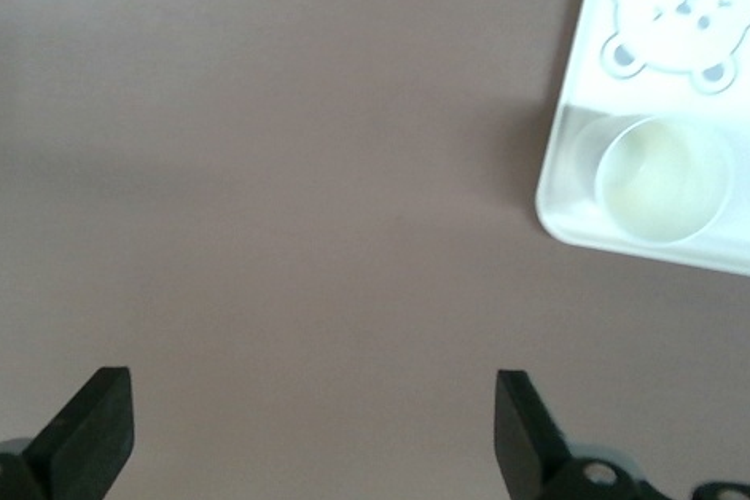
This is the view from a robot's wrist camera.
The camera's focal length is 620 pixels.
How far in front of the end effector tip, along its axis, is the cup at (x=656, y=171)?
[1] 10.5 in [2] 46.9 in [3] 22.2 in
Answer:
[1] 10.5 in
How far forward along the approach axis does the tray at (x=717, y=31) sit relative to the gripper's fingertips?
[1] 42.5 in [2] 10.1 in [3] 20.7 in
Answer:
[2] 10.1 in
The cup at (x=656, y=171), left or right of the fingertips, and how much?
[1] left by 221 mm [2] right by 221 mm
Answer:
[2] right by 221 mm
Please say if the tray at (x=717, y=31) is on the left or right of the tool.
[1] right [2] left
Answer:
[1] right
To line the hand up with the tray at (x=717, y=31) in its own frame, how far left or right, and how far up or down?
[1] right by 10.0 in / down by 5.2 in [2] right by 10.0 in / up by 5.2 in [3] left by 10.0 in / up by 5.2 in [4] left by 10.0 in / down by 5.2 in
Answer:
[2] right by 10.0 in / up by 5.2 in
